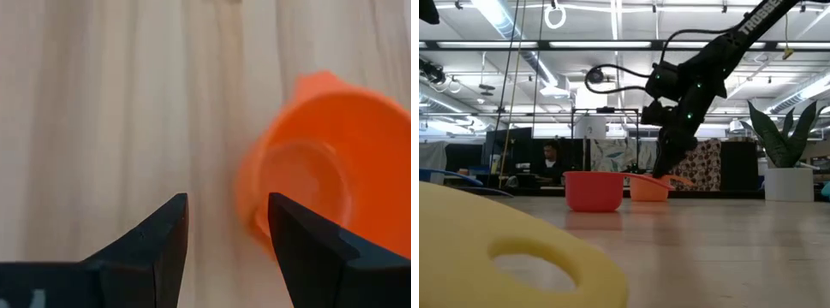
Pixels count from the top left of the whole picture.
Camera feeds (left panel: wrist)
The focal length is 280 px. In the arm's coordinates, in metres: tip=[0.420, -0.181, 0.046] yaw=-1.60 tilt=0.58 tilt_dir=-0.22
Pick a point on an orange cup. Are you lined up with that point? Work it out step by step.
Orange cup: at (354, 171)
Spot straight below the gripper: (212, 205)
Gap right in the picture: about 0.075 m
Gap up in the picture: about 0.019 m
Picture right, in the arm's axes = (cos(yaw), sin(yaw)) = (cos(-1.60), sin(-1.60)) = (-0.029, -1.000)
Picture up, in the arm's axes = (-sin(yaw), cos(yaw)) = (1.000, -0.029)
Move = gap right * picture right + gap up * picture up = 0.075 * (-0.029, -1.000) + 0.019 * (1.000, -0.029) = (0.017, -0.076) m
Goal = tip + move = (0.420, -0.181) + (0.017, -0.076) = (0.437, -0.257) m
Distance to move = sqrt(0.017^2 + (-0.076)^2) = 0.078 m
Lined up (within 0.02 m)? 0.078 >= 0.02, so no
